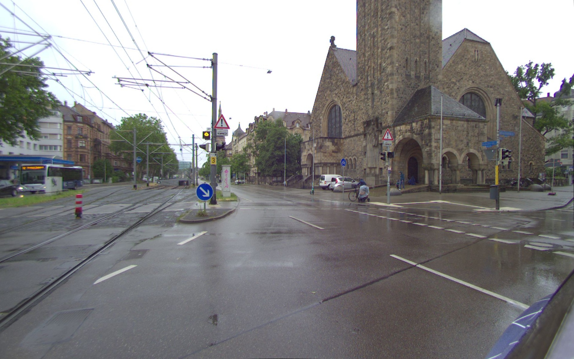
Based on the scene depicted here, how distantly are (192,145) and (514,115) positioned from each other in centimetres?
4477

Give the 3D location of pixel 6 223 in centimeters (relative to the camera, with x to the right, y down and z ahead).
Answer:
(-886, 146, 950)

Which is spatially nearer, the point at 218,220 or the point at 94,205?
the point at 218,220

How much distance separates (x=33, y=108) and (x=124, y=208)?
31.6 metres

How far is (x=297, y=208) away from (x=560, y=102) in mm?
69479

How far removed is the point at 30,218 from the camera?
35.1 ft

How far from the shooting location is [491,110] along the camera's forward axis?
3932 cm

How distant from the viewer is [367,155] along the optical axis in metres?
35.4

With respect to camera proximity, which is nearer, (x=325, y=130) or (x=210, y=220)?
(x=210, y=220)

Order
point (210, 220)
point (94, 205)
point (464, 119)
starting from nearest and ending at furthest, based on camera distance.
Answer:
point (210, 220) < point (94, 205) < point (464, 119)

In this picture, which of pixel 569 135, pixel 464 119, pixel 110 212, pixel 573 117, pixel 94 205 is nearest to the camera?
pixel 110 212

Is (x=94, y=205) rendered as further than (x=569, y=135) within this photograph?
No

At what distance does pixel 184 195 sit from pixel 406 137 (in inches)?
1037

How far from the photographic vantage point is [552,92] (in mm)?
73095

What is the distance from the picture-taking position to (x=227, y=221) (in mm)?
9885

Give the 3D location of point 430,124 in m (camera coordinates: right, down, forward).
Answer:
(13.42, -4.49, 27.10)

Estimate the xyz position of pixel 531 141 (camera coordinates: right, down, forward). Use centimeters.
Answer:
(3561, -482, 4264)

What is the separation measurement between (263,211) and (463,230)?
7381 millimetres

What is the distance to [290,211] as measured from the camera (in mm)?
13146

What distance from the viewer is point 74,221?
9655 millimetres

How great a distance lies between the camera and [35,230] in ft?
26.2

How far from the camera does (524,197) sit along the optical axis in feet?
68.2

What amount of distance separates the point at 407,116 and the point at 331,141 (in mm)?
12637
